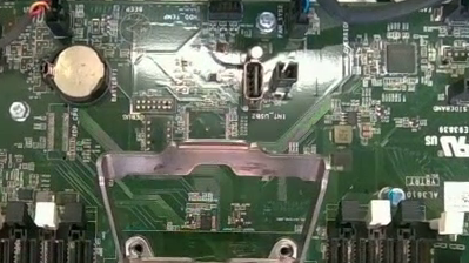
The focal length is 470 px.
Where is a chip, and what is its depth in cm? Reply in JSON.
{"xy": [401, 54], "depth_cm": 17.7}
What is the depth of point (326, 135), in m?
0.177
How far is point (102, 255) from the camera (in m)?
0.175
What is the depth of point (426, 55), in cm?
17.8
